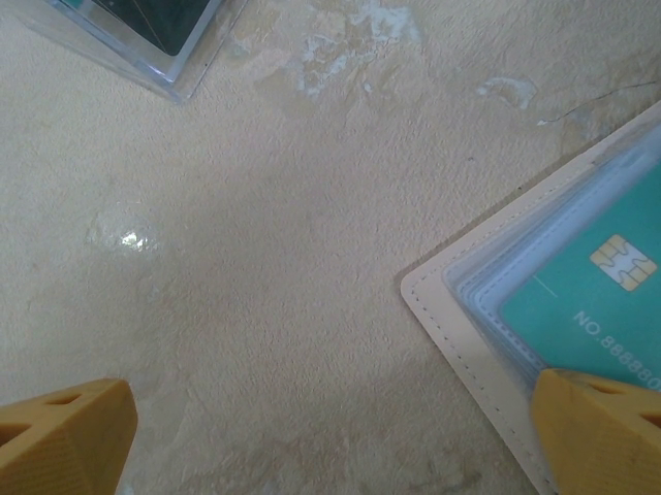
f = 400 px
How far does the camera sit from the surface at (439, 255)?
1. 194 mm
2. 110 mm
2. 110 mm
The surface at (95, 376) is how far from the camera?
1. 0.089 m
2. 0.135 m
2. 0.135 m
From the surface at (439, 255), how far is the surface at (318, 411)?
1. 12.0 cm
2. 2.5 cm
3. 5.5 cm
3. 5.5 cm
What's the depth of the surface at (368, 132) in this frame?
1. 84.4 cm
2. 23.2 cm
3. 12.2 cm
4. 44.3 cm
3. 12.2 cm
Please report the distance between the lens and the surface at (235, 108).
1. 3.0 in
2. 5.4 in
2. 5.4 in
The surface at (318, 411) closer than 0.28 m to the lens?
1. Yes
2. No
1. Yes
